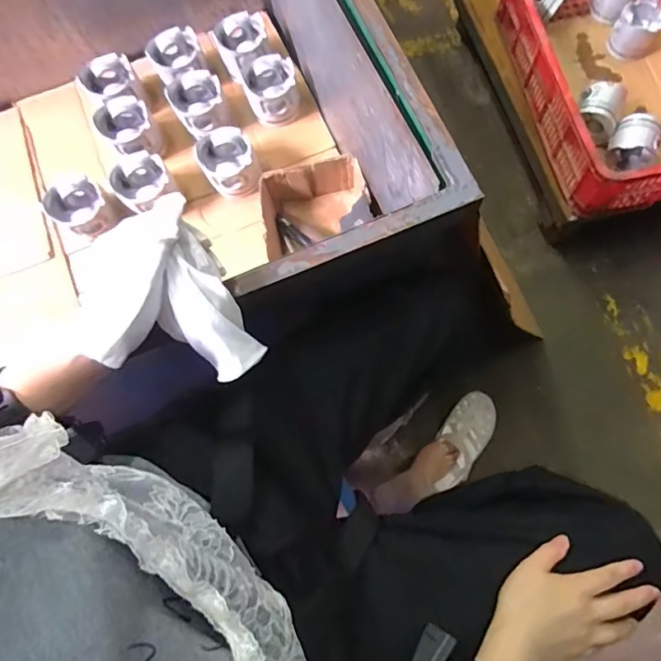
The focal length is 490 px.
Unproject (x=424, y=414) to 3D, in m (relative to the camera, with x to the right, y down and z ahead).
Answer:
(0.206, 0.175, 1.046)

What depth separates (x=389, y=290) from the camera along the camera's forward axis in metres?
0.631

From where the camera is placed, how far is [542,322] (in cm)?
102.3

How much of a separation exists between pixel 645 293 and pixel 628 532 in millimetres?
733

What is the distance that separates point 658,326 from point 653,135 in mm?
408

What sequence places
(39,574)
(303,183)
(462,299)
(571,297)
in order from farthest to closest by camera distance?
(571,297), (303,183), (462,299), (39,574)

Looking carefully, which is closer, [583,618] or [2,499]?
[2,499]

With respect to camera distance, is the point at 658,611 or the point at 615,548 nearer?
the point at 615,548

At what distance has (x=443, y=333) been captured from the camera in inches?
23.06

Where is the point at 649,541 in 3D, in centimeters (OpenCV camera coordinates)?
(33.6, 21.9, 50.5)

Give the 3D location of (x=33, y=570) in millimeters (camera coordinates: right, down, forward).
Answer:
(-123, 99, 216)

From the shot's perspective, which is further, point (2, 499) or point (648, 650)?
point (648, 650)

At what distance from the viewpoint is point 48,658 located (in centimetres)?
19.7

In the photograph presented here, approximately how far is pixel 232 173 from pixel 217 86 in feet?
0.600

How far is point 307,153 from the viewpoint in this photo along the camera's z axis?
2.935ft

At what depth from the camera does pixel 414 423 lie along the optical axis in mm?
1040

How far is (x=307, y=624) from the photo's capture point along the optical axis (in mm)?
403

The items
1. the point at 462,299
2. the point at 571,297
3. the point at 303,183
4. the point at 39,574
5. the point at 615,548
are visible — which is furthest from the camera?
the point at 571,297

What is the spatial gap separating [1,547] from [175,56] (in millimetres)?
909

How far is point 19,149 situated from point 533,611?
1084mm

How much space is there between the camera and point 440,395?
3.477ft

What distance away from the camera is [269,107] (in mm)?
861

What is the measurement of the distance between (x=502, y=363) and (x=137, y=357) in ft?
2.402
